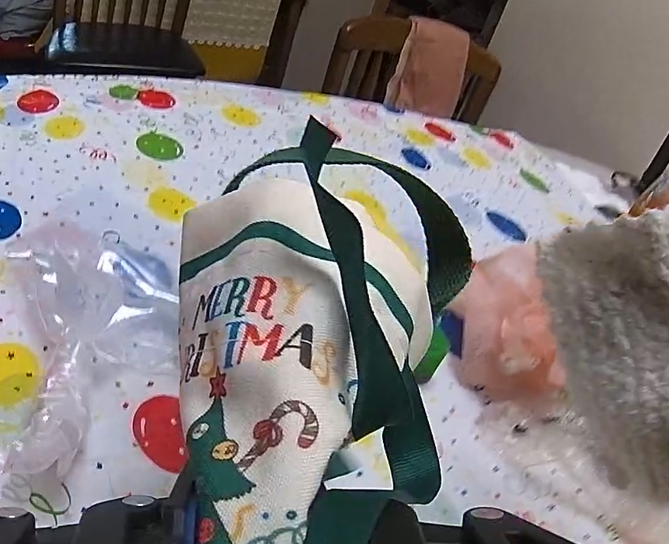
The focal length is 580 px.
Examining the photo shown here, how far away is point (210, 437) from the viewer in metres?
0.12

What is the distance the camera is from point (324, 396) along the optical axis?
11.7 centimetres

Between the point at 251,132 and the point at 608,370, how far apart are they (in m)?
0.44

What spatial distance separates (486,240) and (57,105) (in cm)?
44.5

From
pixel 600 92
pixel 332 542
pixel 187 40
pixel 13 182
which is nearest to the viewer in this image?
pixel 332 542

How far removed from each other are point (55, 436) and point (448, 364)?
26.7cm

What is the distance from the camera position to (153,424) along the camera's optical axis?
0.29m

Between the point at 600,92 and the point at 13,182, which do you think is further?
the point at 600,92

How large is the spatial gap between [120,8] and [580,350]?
1.81m

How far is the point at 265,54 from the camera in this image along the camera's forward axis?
207.8cm

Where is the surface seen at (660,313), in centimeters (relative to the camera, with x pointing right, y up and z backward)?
(14.5, -1.4, -22.8)

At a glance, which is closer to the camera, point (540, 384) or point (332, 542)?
point (332, 542)

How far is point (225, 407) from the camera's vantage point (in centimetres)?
11.7

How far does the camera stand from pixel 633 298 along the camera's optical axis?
0.778 ft

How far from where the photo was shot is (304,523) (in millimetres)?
101

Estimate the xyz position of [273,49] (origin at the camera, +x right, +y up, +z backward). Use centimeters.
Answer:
(-20.5, 84.1, -207.9)

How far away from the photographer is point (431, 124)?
765 mm

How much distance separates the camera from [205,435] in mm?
115

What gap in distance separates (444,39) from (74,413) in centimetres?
114.0

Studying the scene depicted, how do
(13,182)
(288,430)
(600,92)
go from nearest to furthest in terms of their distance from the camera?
(288,430), (13,182), (600,92)

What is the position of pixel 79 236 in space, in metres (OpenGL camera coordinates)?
(-0.179, 0.028, -0.385)

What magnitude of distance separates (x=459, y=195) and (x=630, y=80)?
642mm

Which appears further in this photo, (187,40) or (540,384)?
(187,40)
